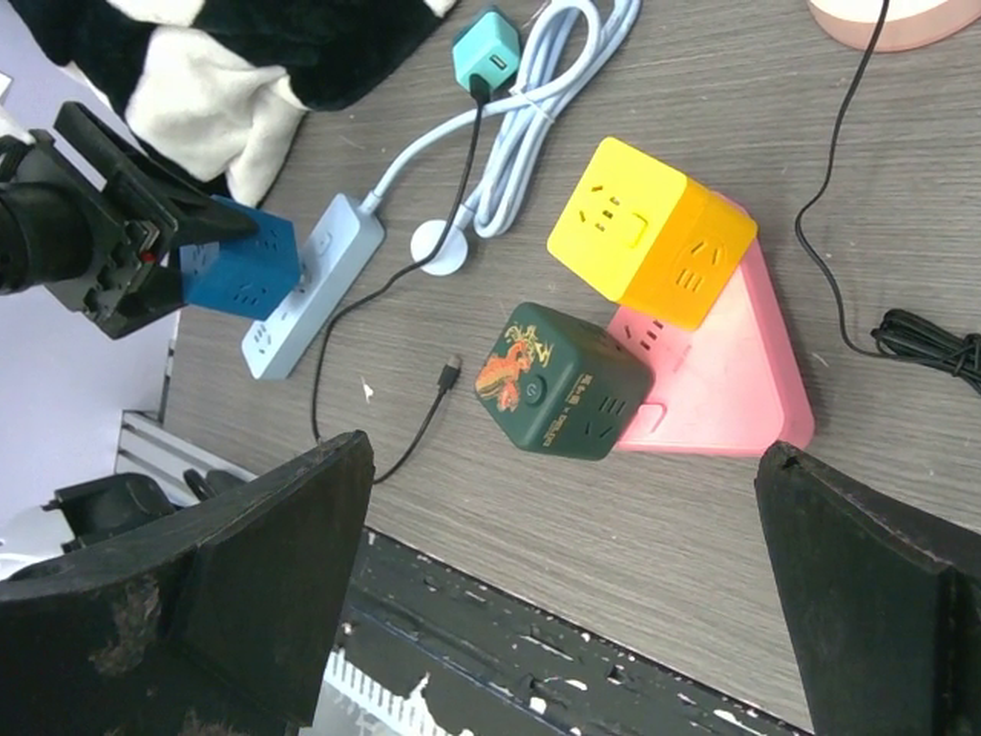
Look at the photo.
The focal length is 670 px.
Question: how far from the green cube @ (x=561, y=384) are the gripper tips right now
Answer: 5.6 inches

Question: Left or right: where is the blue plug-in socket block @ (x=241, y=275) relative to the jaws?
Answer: Left

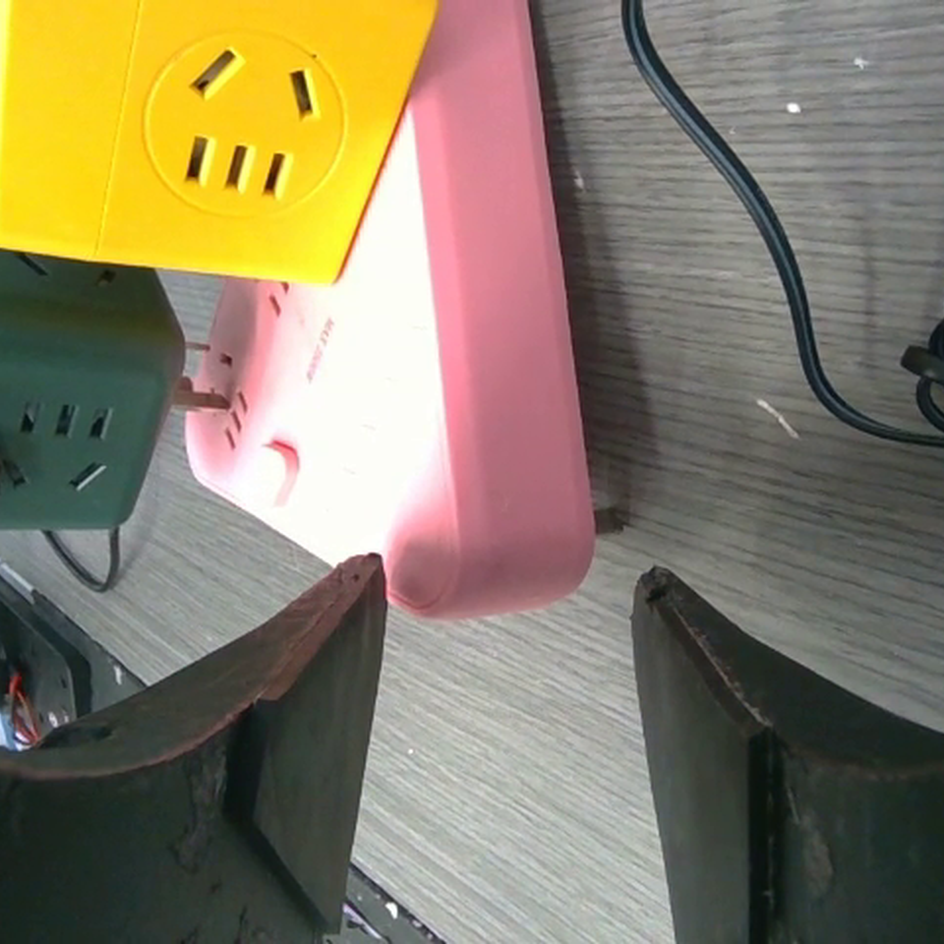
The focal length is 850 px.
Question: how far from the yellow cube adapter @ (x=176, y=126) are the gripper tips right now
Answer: 3.5 inches

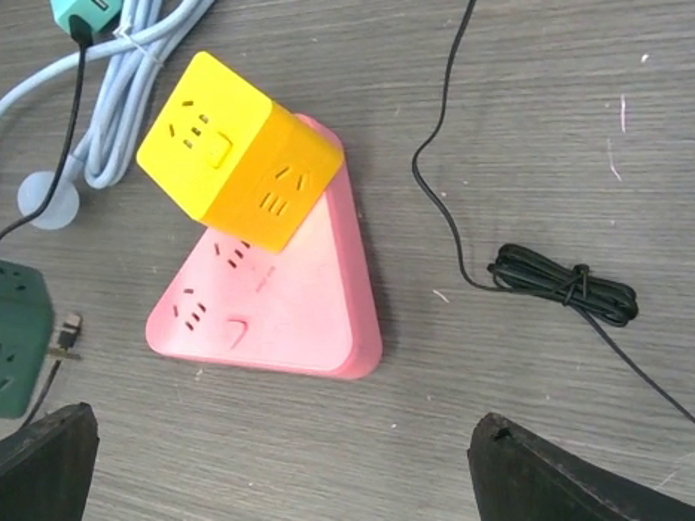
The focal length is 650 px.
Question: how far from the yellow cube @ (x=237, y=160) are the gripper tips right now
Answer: 5.9 inches

